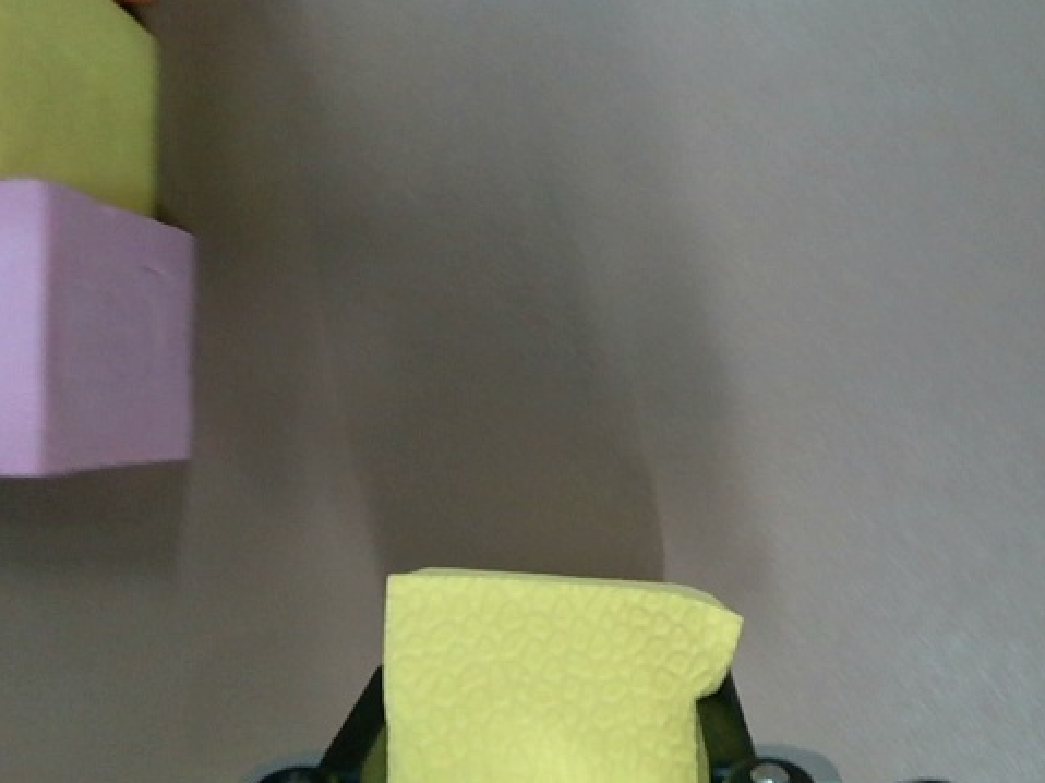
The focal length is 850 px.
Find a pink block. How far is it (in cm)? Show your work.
Location: (49, 297)
Endpoints: (50, 184), (50, 472)
Size in the image = 472 - 184 = 288 px
True size ~ 6.0 cm
Depth = focal length * true size / size in the image = 850 * 6.0 / 288 = 17.7 cm
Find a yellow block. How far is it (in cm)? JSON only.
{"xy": [544, 751], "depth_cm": 13.1}
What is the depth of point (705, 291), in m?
0.213
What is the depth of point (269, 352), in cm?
22.9
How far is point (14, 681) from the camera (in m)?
0.236
